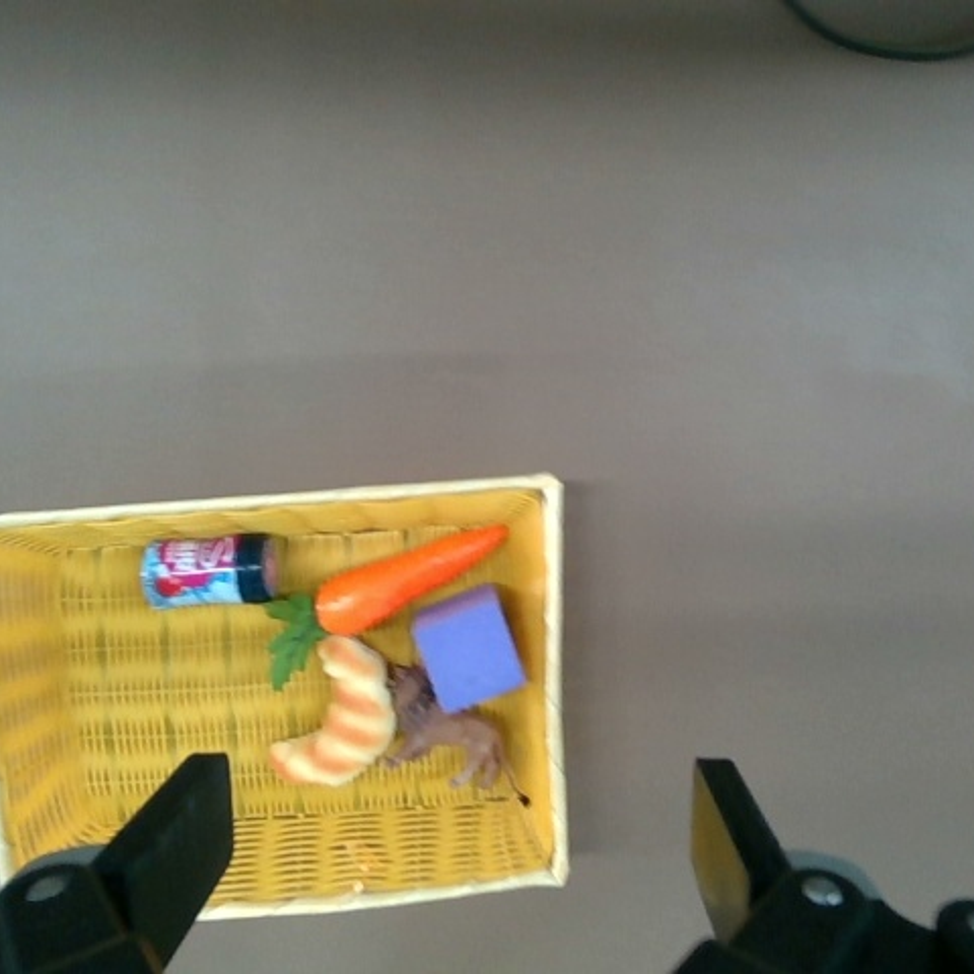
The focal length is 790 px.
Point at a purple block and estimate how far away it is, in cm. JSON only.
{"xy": [461, 634], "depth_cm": 52.0}
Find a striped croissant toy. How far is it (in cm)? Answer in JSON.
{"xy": [358, 731], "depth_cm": 55.1}
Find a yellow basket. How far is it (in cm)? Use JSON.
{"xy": [96, 688], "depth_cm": 57.0}
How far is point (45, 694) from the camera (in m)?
0.555
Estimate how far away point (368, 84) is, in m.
0.530
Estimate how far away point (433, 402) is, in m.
0.562
